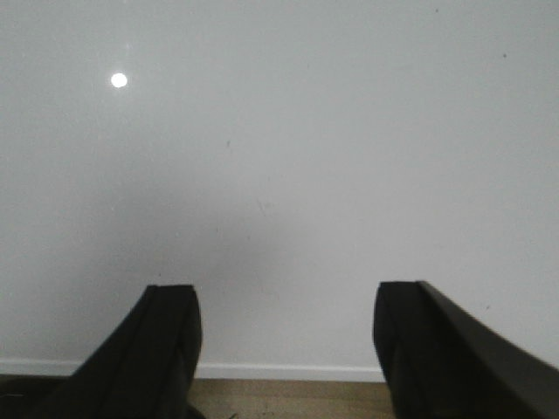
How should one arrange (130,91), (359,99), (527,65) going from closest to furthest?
1. (130,91)
2. (359,99)
3. (527,65)

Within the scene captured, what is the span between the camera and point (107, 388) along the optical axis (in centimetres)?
7.4

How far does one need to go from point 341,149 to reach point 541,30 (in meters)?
0.250

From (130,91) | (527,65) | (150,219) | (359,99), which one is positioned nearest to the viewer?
(150,219)

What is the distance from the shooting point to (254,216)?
34.2cm

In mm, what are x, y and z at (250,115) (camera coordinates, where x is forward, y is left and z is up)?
(367, 23, 72)

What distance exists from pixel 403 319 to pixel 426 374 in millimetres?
15

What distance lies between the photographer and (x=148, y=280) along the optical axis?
319 mm

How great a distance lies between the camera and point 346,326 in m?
0.325

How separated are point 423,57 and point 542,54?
124 millimetres

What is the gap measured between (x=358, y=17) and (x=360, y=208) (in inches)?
7.42

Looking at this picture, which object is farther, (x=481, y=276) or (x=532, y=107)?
(x=532, y=107)

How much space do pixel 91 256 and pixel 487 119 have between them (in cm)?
35.5

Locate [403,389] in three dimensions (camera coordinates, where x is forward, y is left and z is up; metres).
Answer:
(0.087, -0.026, -0.038)

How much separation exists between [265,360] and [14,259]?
19.5 centimetres

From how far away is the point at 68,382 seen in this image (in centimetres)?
7.5

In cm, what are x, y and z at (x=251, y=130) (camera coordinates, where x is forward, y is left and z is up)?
(36.3, 2.1, 5.8)

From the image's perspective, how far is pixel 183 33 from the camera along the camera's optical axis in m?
0.382

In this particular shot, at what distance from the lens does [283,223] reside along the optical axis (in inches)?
13.50

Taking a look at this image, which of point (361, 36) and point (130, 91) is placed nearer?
point (130, 91)

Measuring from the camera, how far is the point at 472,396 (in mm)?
75

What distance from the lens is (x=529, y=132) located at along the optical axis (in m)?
0.394

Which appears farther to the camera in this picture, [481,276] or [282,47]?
[282,47]
